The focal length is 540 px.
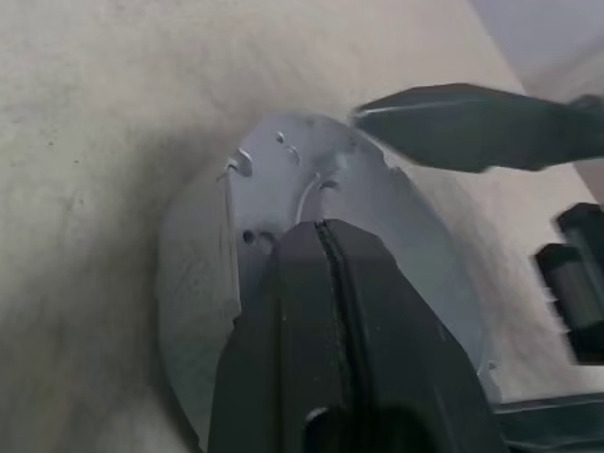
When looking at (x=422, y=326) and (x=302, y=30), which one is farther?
(x=302, y=30)

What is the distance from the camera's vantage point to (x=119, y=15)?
162 mm

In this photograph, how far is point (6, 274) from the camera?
10.5cm

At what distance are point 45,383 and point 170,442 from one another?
0.028 meters

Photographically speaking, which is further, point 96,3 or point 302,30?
point 302,30

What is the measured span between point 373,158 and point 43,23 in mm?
98

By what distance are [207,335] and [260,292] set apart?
1.00 inches

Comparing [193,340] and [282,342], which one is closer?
[282,342]

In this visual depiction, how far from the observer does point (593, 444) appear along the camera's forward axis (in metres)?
0.102

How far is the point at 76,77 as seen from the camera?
0.453ft

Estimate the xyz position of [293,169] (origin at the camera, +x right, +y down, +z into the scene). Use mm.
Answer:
(-2, -13, 121)

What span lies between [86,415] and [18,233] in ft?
0.132

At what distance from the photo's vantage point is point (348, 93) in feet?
0.828

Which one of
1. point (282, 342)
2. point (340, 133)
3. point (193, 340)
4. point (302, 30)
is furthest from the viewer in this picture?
point (302, 30)

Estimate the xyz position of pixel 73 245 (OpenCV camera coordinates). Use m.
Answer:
(-0.051, 0.004, 0.117)

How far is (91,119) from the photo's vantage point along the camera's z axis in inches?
5.33

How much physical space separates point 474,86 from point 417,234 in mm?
43

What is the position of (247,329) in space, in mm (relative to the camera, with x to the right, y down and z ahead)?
(-7, 13, 68)

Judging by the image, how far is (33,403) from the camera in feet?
0.316

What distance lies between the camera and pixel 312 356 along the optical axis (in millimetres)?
64

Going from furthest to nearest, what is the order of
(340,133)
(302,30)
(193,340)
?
(302,30)
(340,133)
(193,340)

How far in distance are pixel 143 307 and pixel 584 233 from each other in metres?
0.127

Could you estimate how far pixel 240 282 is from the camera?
0.091 metres
